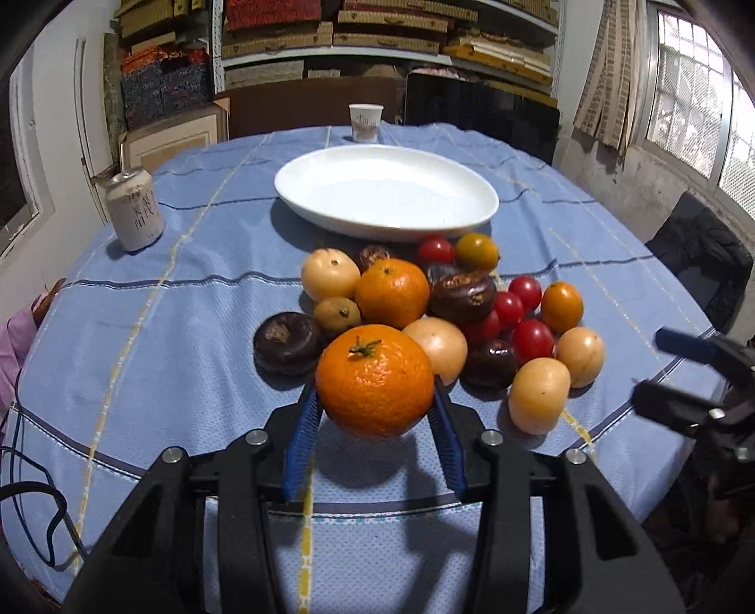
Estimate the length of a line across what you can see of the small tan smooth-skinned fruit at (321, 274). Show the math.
True size ≈ 4.0 cm
Endpoints: (301, 277), (358, 270)
Size in pixels = √((358 - 301)² + (277 - 270)²) = 57 px
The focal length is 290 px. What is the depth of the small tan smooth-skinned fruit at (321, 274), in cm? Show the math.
Distance from the camera = focal length · true size / size in pixels = 290 · 4.0 / 57 = 20.4 cm
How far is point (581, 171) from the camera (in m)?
1.265
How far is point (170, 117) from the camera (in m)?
0.926
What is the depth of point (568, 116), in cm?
117.4
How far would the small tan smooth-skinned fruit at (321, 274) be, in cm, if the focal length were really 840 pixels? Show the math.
Distance from the camera = focal length · true size / size in pixels = 840 · 4.0 / 57 = 58.9 cm
